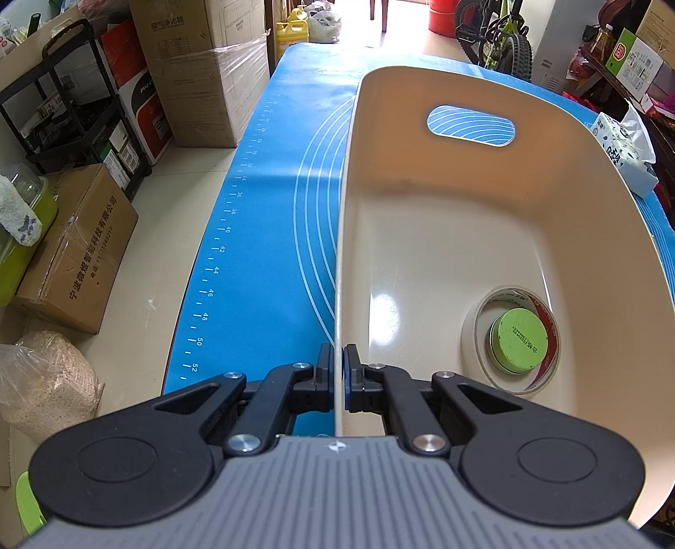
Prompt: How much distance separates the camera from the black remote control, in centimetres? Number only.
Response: Not visible

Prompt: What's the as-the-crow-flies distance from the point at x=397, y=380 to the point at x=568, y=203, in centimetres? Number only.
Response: 24.7

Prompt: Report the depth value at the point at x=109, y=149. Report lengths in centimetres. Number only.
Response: 68.5

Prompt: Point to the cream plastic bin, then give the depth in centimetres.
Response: x=422, y=236, 25.7 centimetres

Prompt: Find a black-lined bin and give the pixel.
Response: Black-lined bin not found

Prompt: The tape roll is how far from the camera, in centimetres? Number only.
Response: 20.5

